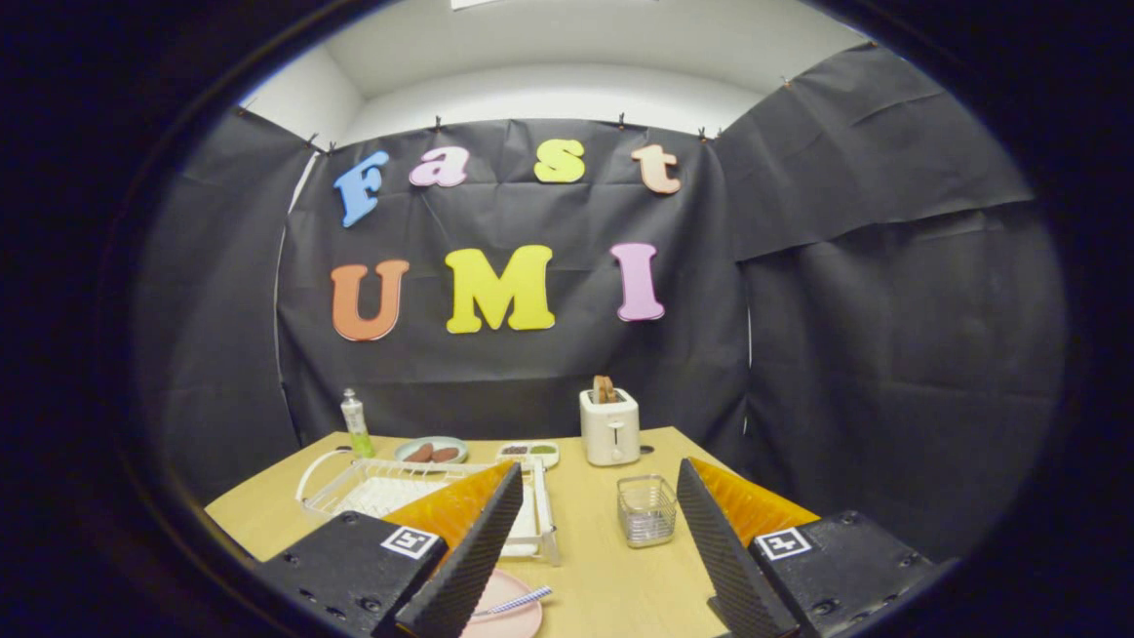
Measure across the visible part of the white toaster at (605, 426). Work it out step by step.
Actual size ≈ 13.1 cm
Edges: (581, 428), (639, 425)
Size in pixels = √((639 - 581)² + (428 - 425)²) = 58 px
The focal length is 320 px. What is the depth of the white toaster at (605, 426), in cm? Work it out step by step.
Depth = focal length × actual size / size in pixels = 320 × 13.1 / 58 = 72.3 cm
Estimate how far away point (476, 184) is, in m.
0.92
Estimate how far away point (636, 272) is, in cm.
104.9
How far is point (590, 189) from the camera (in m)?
1.04
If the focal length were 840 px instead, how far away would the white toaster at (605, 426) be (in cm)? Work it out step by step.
Depth = focal length × actual size / size in pixels = 840 × 13.1 / 58 = 189.7 cm
